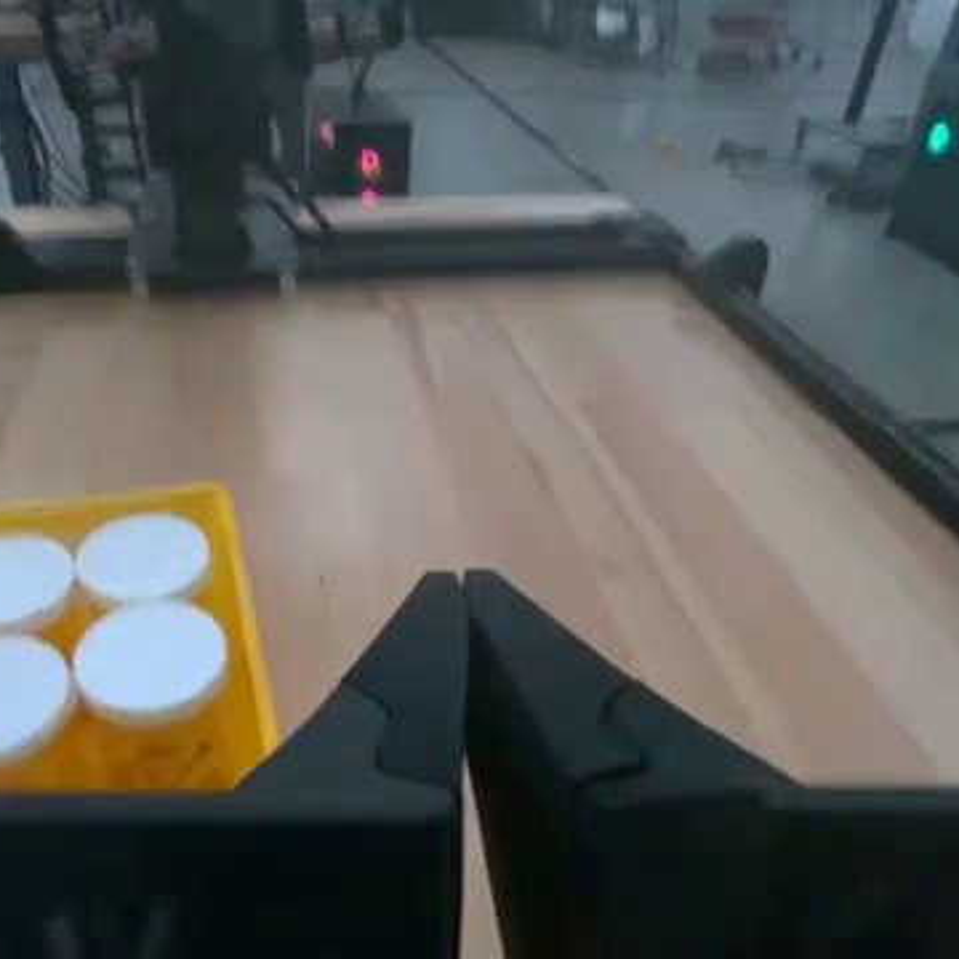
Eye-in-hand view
Question: Would the white bottle cap at x=145, y=558 be right of centre in a horizontally flipped copy of this image?
Answer: Yes

Question: With x growing to the right, is centre_x minus the white bottle cap at x=145, y=558's x less than zero?
Answer: No

